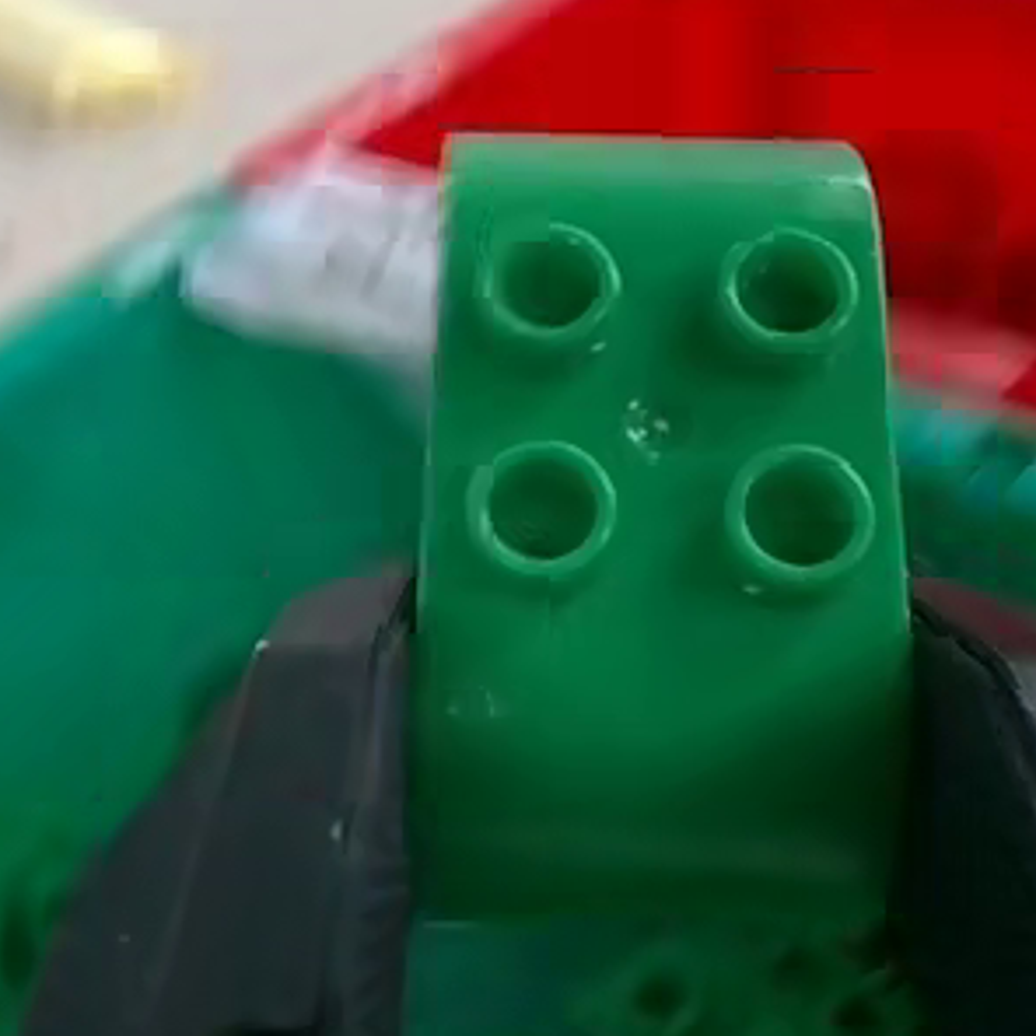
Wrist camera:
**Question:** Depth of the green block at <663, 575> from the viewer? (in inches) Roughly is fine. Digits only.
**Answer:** 3

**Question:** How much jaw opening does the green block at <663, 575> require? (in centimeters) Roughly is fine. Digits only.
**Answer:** 3

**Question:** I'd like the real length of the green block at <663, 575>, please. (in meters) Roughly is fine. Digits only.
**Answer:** 0.05

